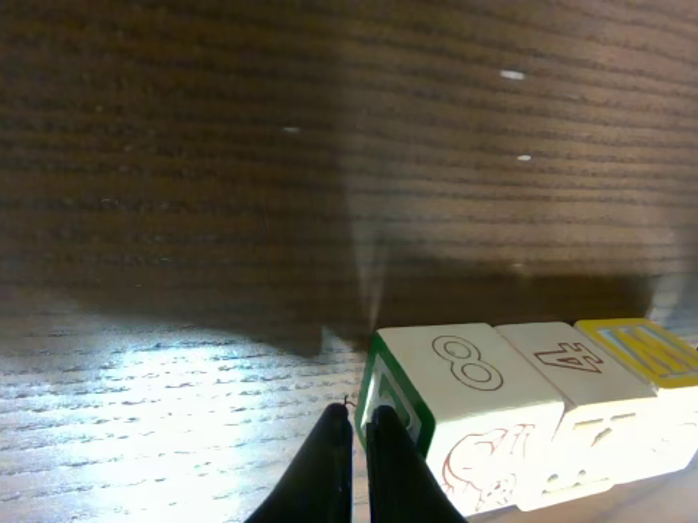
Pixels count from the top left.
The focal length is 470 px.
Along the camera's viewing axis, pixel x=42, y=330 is 8 cm out.
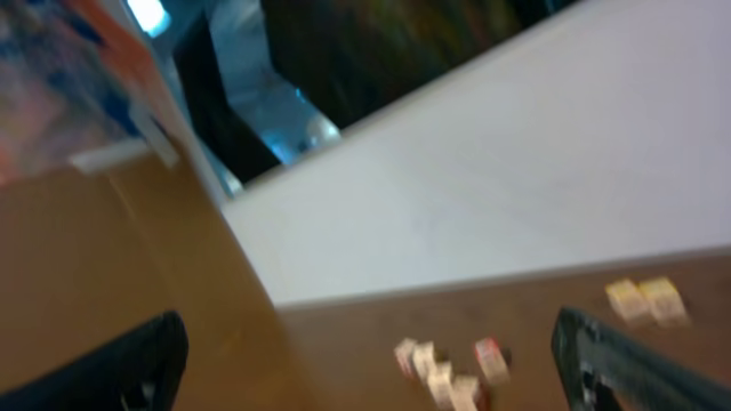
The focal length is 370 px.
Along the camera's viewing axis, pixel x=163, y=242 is 104 cm out.
